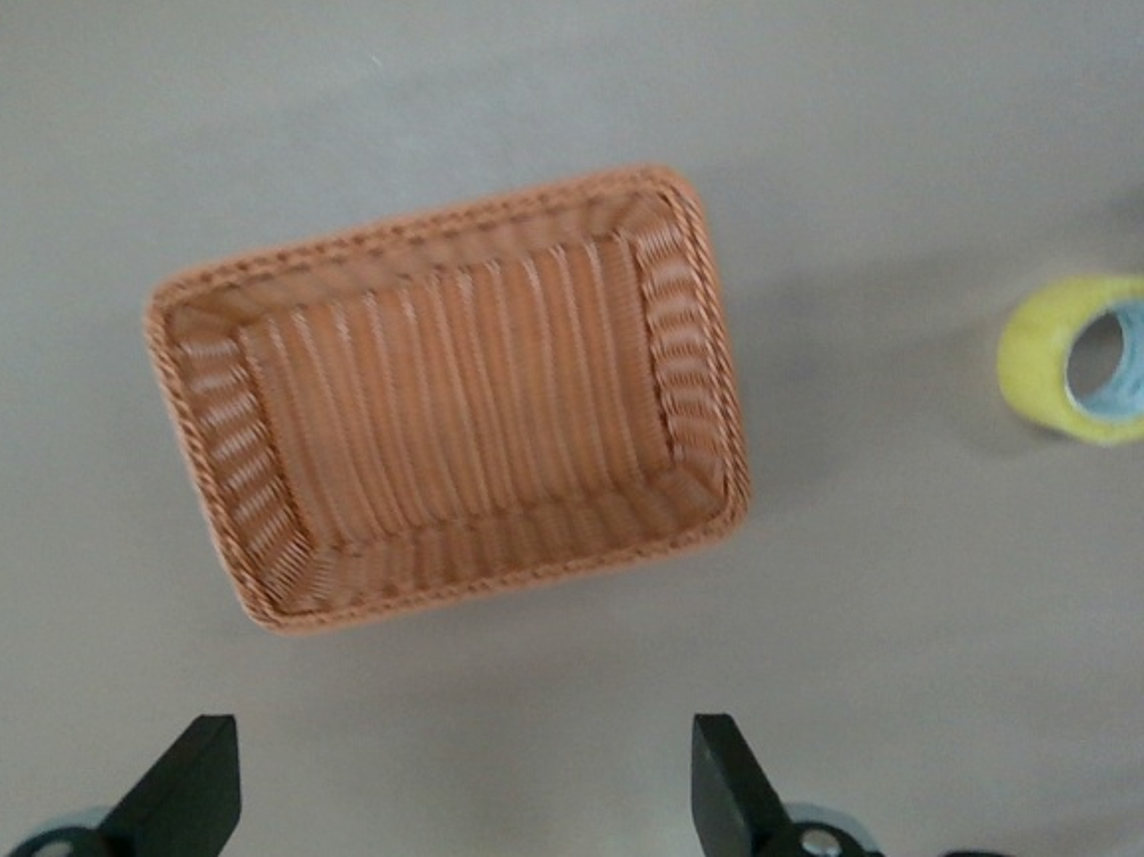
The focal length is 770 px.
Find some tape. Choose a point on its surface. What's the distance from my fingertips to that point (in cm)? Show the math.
Where the fingertips would meet: at (467, 731), depth ≈ 16.4 cm
Tape: at (1045, 328), depth ≈ 50.3 cm
Forward = object depth − fingertip depth = 50.3 − 16.4 = 33.9 cm
Right of the fingertips ≈ 36.0 cm
Down from the fingertips ≈ -13.7 cm
Total distance = √(forward² + right² + down²) = √(33.9² + 36.0² + (-13.7)²) = 51.3 cm
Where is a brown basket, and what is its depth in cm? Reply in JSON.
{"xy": [466, 401], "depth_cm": 53.1}
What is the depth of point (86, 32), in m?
0.47
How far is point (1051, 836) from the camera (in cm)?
63.7
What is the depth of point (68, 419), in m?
0.53
